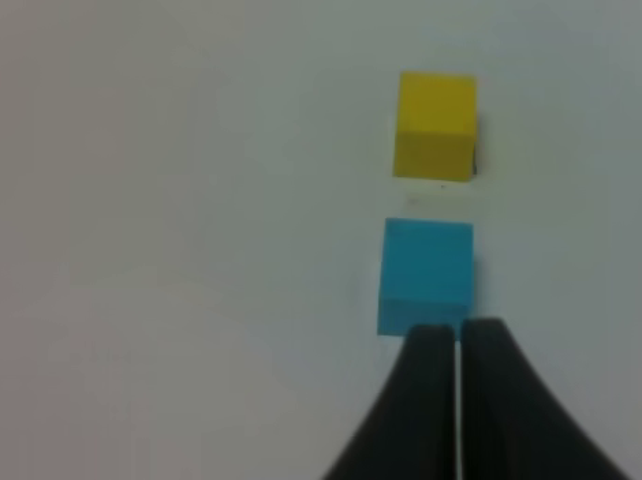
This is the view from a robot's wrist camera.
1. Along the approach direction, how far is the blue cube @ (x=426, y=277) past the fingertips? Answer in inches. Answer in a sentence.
Only counting the approach direction, the blue cube @ (x=426, y=277) is forward of the fingertip plane by 8.2 inches.
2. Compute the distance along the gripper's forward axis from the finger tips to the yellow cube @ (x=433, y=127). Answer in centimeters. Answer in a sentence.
Ignoring sideways offset, the yellow cube @ (x=433, y=127) is ahead of the fingertips along the approach axis by 27.7 centimeters.
